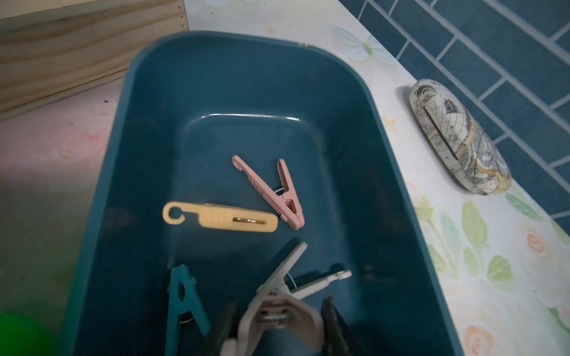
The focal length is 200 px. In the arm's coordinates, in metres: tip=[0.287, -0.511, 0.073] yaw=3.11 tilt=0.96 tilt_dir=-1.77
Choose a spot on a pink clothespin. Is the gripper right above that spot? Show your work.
Pink clothespin: pixel (286, 204)
Going straight down, the gripper lands at: (263, 303)
Gap right in the picture ≈ 0.015 m
Gap up in the picture ≈ 0.066 m
Picture right, in the arm's axes = (cos(yaw), sin(yaw)) = (cos(3.11), sin(3.11)) = (-1.000, 0.032)
Picture up, in the arm's axes = (-sin(yaw), cos(yaw)) = (-0.032, -1.000)
Move = gap right × picture right + gap up × picture up = 0.015 × (-1.000, 0.032) + 0.066 × (-0.032, -1.000) = (-0.017, -0.066) m
Target = tip + move = (0.287, -0.511) + (-0.017, -0.066) = (0.270, -0.577) m
Distance to move = √((-0.017)² + (-0.066)²) = 0.068 m
Lined up (within 0.02 m)? 0.068 ≥ 0.02, so no
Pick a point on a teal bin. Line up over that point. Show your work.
Teal bin: pixel (220, 95)
Going straight down, the gripper lands at: (263, 303)
Gap right in the picture ≈ -0.046 m
Gap up in the picture ≈ 0.150 m
Picture right, in the arm's axes = (cos(yaw), sin(yaw)) = (cos(3.11), sin(3.11)) = (-1.000, 0.032)
Picture up, in the arm's axes = (-sin(yaw), cos(yaw)) = (-0.032, -1.000)
Move = gap right × picture right + gap up × picture up = -0.046 × (-1.000, 0.032) + 0.150 × (-0.032, -1.000) = (0.041, -0.151) m
Target = tip + move = (0.287, -0.511) + (0.041, -0.151) = (0.328, -0.662) m
Distance to move = √(0.041² + (-0.151)²) = 0.156 m
Already lined up (within 0.02 m)? 0.156 ≥ 0.02, so no
